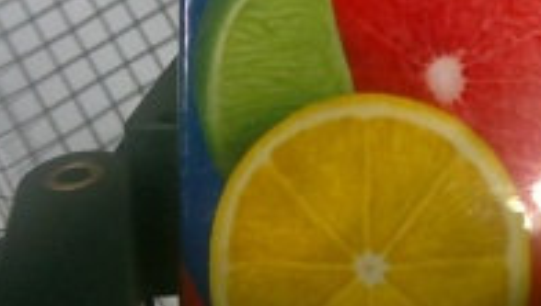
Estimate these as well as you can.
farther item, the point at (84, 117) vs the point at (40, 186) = the point at (84, 117)
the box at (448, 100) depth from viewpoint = 0.066 m
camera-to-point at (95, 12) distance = 0.275 m
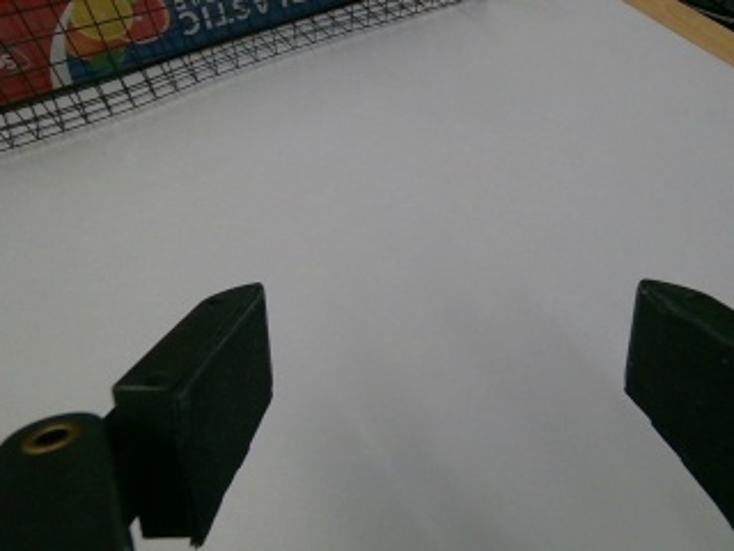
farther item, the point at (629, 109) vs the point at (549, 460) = the point at (629, 109)
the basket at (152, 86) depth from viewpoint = 0.313 m
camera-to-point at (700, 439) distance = 0.074 m
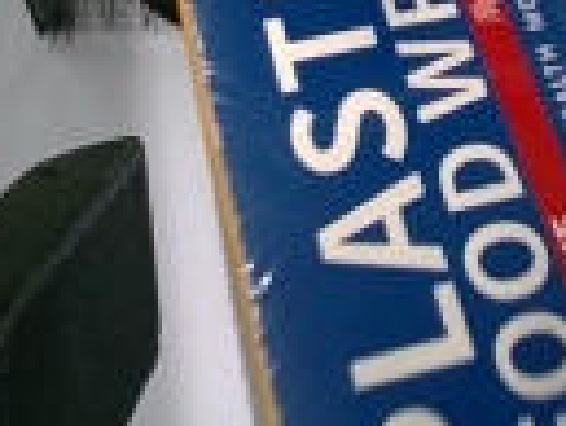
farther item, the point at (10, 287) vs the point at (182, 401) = the point at (182, 401)
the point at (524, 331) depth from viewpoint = 0.104 m
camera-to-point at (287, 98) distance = 0.118 m
